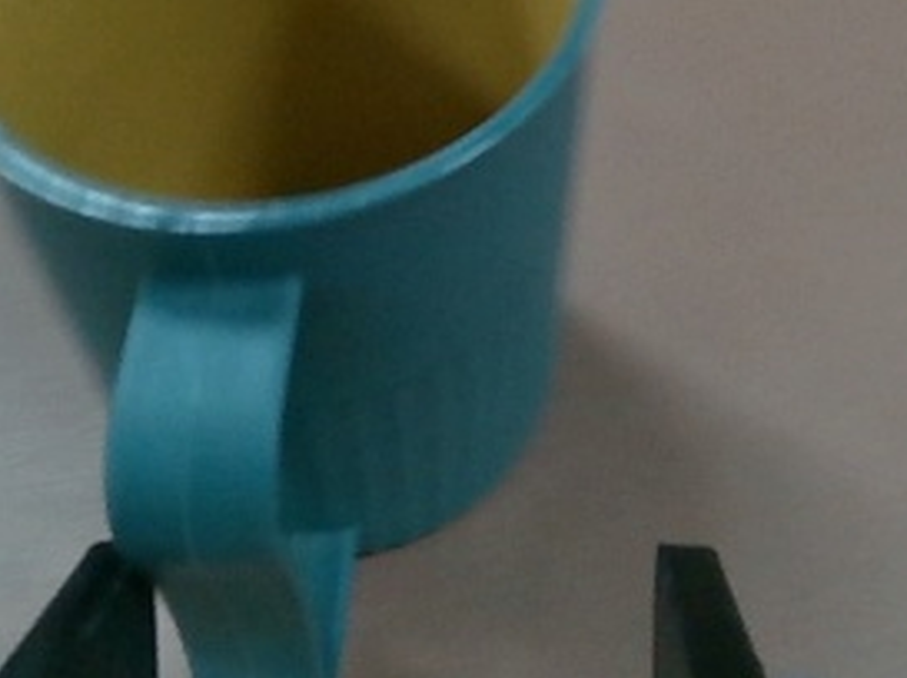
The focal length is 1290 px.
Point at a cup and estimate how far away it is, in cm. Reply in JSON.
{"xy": [260, 18], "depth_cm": 20.7}
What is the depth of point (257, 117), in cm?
22.1
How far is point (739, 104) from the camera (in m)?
0.273
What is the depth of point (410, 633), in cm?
20.0
